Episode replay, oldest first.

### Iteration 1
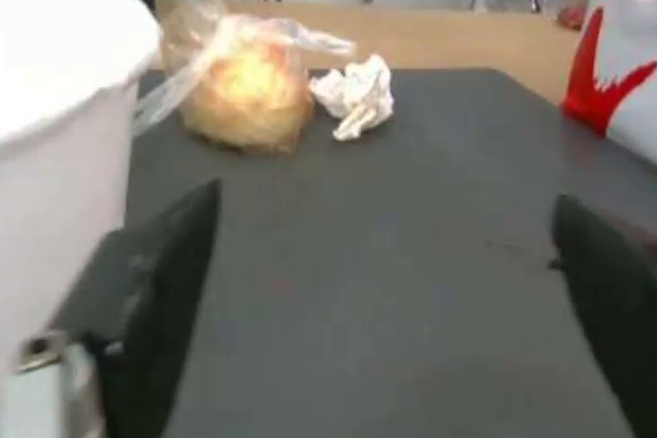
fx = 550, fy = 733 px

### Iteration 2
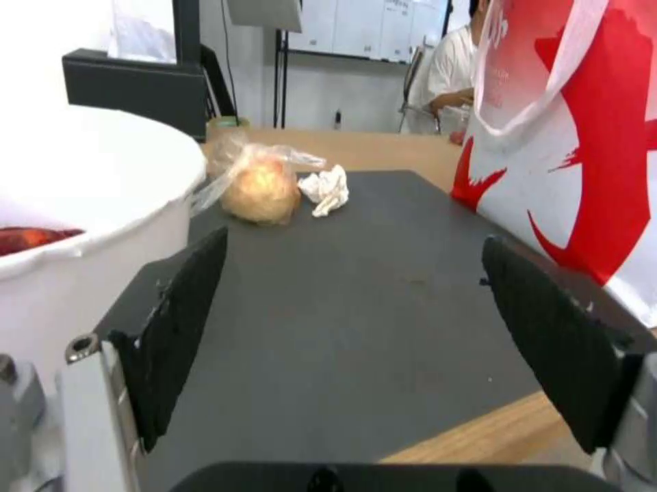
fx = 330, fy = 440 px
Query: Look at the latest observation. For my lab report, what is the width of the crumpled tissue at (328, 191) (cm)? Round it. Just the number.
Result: 5
